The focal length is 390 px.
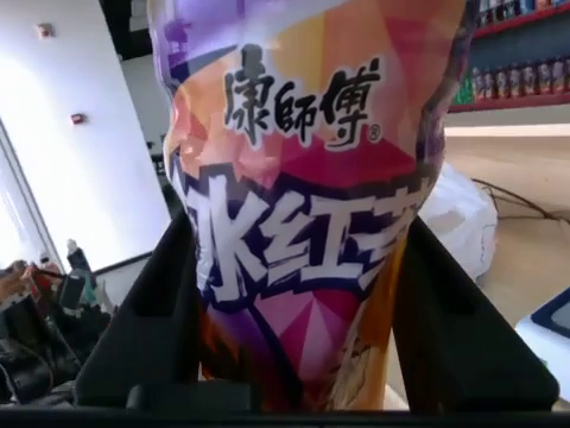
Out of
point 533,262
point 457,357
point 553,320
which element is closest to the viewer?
point 457,357

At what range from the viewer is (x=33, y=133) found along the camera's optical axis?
2897 millimetres

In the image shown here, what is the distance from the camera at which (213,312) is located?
0.083 m

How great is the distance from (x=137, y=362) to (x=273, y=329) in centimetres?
2.8

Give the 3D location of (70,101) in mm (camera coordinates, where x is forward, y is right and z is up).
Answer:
(2945, -1689, 884)

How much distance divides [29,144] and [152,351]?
349.7 centimetres

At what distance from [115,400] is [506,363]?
0.227 feet

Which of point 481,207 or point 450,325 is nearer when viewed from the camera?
point 450,325

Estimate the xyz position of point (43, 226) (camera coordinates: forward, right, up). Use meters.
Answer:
(3.006, -1.951, -0.102)

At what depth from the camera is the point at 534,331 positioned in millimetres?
354

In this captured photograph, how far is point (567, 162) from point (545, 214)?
94mm

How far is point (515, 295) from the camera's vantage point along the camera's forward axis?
504 millimetres

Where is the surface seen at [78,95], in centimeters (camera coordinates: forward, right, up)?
(296.2, -163.0, 93.4)

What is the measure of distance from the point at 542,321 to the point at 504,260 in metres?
0.249

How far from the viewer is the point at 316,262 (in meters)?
0.076

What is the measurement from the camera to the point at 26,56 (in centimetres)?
286.0

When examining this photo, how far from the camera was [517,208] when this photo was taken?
74.8cm

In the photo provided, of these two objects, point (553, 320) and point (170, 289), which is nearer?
point (170, 289)

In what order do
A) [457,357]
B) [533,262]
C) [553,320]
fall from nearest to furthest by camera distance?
[457,357]
[553,320]
[533,262]

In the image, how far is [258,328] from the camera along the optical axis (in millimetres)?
82

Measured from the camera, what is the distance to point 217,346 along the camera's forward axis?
0.086m
